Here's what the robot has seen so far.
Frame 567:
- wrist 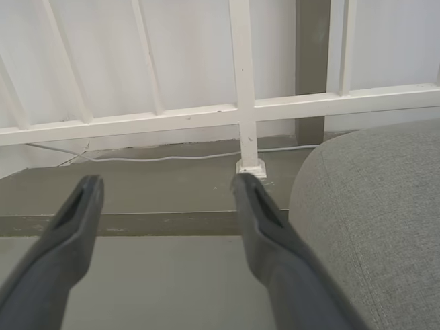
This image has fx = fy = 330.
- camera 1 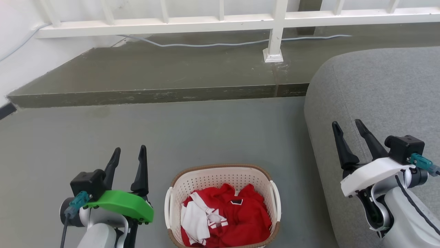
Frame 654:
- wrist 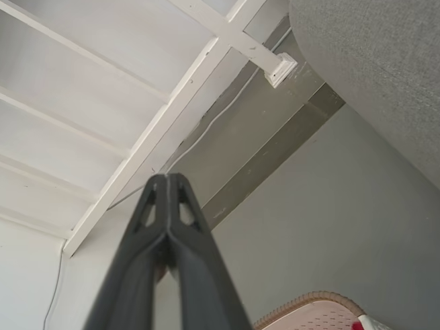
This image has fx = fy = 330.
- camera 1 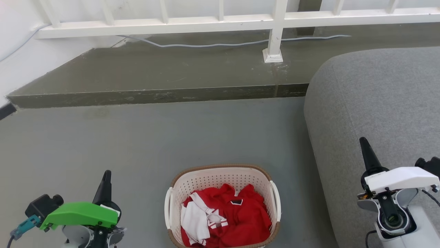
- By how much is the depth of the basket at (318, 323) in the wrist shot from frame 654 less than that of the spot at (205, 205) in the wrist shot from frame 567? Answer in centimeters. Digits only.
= 30.0
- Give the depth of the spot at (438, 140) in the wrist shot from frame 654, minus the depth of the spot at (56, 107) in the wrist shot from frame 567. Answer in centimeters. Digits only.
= -78.7
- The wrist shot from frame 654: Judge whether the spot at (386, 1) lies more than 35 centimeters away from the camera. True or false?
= false
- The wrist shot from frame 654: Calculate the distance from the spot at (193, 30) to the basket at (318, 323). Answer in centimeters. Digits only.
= 77.8
